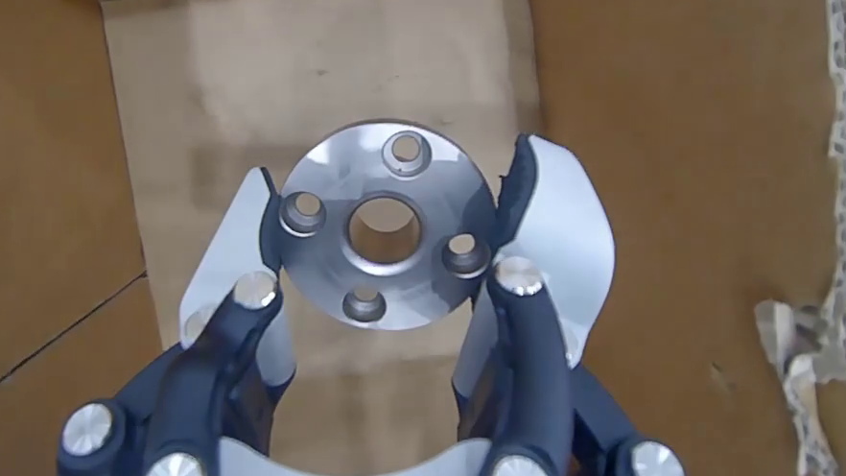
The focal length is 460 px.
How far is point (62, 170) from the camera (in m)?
0.181
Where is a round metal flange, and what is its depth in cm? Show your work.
Position in the image: (419, 274)
Opposite edges: (371, 326), (398, 122)
Size in pixels = sqrt((398 - 371)^2 + (326 - 122)^2) = 206 px
Physical size: about 5.4 cm
Depth = focal length * physical size / size in pixels = 460 * 5.4 / 206 = 12.1 cm
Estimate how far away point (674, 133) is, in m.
0.145
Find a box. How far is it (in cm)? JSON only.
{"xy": [58, 3], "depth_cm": 19.1}
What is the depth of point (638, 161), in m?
0.166
